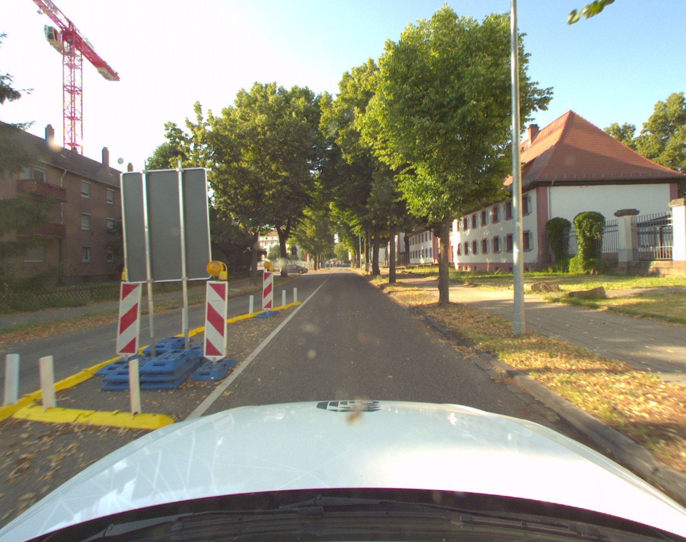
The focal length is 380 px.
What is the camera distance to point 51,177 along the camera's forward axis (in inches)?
1132

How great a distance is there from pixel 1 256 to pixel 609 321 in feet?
68.7

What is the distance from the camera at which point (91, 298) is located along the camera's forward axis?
17.0 meters

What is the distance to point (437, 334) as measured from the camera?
801cm

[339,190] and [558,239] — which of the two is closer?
[558,239]

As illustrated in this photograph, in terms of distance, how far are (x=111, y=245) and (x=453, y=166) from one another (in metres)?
30.3

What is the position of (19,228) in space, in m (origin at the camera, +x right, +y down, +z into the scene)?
(-11.36, -1.50, 13.38)

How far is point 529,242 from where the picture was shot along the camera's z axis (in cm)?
3200

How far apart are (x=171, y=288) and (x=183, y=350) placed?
657 inches

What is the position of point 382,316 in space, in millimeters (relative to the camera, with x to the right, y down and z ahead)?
(1105, 1250, 10680)

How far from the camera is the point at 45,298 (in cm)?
1311

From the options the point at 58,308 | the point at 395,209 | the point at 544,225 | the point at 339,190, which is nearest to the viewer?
the point at 58,308

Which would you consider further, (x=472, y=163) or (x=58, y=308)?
(x=58, y=308)

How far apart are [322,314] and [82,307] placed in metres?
9.28

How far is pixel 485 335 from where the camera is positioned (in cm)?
713

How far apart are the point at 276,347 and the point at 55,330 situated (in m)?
6.00

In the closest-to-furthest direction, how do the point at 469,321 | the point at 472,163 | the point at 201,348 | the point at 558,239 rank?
the point at 201,348, the point at 469,321, the point at 472,163, the point at 558,239

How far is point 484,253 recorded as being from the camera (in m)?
41.3

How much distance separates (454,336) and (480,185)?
4.87 meters

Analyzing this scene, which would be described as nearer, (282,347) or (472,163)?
(282,347)

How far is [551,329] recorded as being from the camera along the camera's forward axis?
7.43 meters

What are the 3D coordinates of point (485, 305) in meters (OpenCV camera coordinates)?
(4.13, 0.98, 11.05)

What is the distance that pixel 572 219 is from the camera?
95.5 feet
